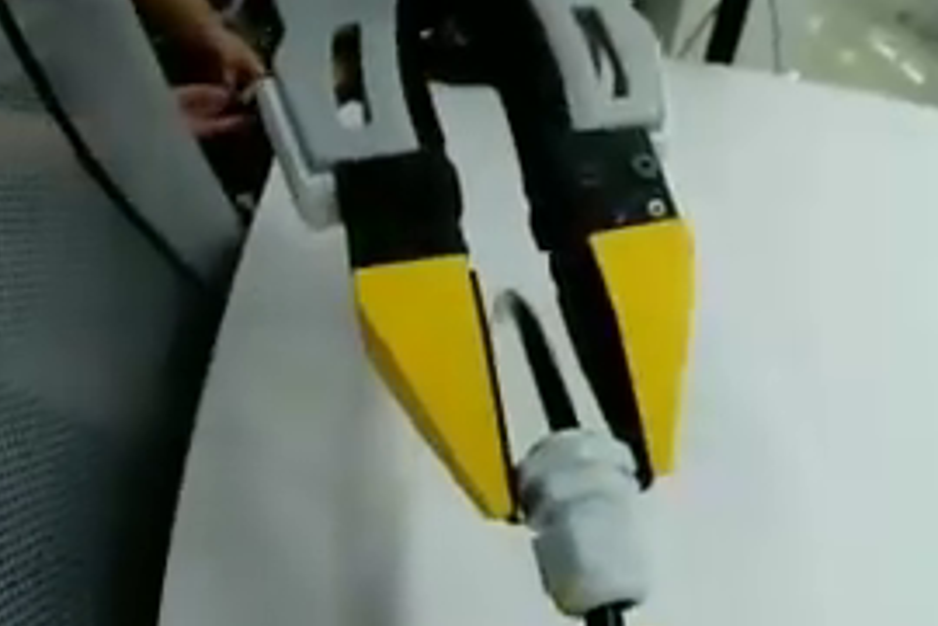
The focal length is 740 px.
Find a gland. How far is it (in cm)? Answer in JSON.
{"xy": [581, 519], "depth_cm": 11.6}
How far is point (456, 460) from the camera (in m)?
0.12
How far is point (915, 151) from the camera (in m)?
0.62
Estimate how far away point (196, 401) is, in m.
0.29
